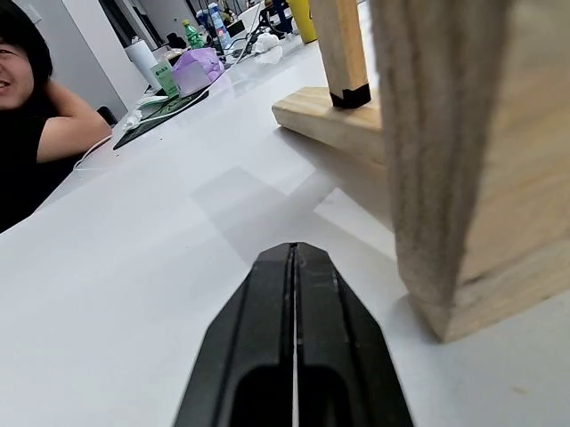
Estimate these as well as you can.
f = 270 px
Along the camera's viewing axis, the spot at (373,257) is 0.108 m out.
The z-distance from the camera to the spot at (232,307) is 0.066 m.
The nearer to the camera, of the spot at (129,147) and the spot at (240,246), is the spot at (240,246).
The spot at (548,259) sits 0.064 m from the camera.
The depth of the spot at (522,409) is 0.060 m.
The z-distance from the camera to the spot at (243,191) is 0.196 m.
